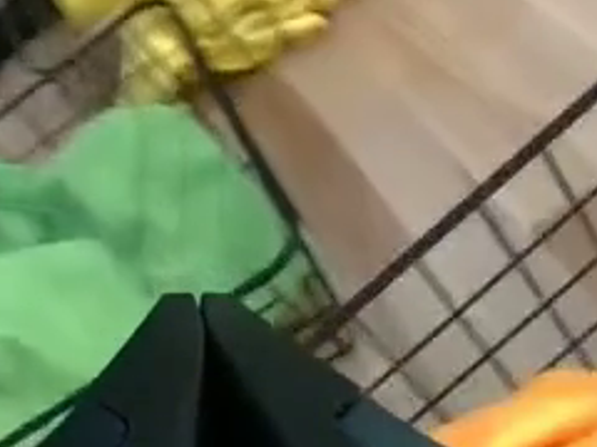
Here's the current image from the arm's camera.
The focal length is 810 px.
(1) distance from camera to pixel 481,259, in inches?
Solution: It's roughly 17.1 in from the lens.
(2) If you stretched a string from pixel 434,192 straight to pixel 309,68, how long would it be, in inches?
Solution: About 5.7 in.
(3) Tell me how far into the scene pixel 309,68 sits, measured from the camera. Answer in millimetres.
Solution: Around 555 mm.
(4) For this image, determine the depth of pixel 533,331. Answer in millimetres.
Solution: 408 mm.
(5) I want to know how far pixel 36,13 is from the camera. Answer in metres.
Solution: It's roughly 0.738 m from the lens.
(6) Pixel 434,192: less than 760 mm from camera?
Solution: Yes.
